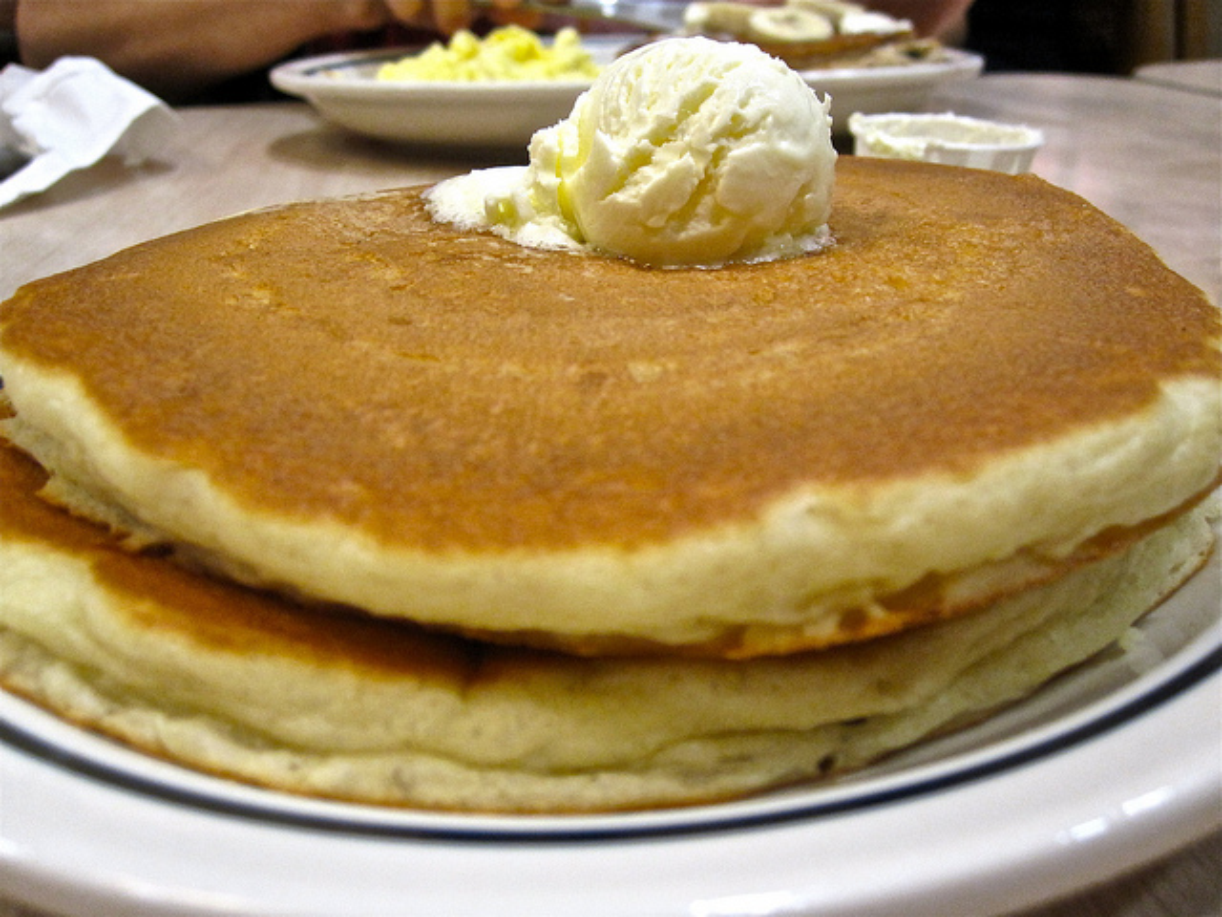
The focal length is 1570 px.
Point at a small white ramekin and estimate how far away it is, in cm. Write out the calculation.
Pixel: (946, 140)
Edges: (848, 128), (1041, 146)
Span in pixels = sqrt((1041 - 848)^2 + (146 - 128)^2) = 194 px
True span ≈ 5.6 cm
Distance = focal length * true span / span in pixels = 1570 * 5.6 / 194 = 45.3 cm
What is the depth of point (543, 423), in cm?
26.6
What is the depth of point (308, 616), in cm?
26.4
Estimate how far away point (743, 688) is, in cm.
26.0
